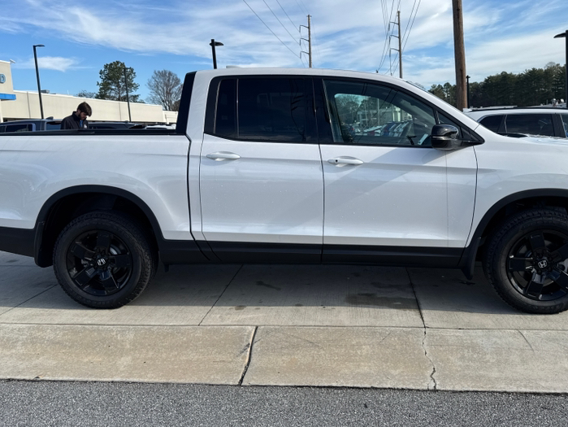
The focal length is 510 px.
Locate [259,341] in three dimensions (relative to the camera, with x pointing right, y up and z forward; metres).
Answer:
(-0.17, -0.90, 3.71)

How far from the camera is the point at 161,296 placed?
15.5 feet

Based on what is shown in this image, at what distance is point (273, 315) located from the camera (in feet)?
13.7

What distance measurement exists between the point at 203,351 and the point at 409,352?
4.60 feet

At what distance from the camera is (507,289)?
3884 millimetres

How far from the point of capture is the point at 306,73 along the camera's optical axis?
159 inches

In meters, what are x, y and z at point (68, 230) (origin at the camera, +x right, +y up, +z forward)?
(-1.72, -0.13, 4.22)

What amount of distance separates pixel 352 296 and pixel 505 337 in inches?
52.4

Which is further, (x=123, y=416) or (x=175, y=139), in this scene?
(x=175, y=139)

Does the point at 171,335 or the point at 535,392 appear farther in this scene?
the point at 171,335

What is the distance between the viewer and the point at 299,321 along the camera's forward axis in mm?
4007

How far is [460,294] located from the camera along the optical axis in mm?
4514

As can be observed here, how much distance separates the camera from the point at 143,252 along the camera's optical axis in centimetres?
420

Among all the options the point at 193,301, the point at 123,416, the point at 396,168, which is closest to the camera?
the point at 123,416

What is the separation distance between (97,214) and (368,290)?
2.41 metres

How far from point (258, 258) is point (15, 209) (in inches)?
80.5

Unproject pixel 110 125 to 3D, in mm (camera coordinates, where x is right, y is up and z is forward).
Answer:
(-3916, 1993, 11702)

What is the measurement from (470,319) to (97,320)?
296cm

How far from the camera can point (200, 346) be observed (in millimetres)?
3665

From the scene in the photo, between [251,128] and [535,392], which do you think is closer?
[535,392]

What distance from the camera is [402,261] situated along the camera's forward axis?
3.94 m

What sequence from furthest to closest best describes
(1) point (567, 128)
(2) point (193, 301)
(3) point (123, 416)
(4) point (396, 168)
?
(1) point (567, 128)
(2) point (193, 301)
(4) point (396, 168)
(3) point (123, 416)

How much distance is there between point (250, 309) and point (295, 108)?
169cm
